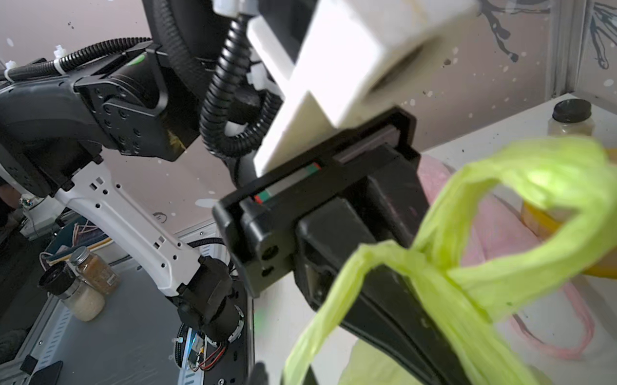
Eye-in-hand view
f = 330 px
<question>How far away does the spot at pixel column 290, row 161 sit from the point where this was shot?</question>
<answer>14.3 centimetres</answer>
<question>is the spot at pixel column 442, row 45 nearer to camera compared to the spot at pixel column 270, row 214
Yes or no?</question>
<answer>yes</answer>
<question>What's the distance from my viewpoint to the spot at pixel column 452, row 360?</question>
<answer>11.7 centimetres</answer>
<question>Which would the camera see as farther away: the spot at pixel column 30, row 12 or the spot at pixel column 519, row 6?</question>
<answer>the spot at pixel column 519, row 6</answer>
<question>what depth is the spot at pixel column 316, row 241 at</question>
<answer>12.6 centimetres</answer>
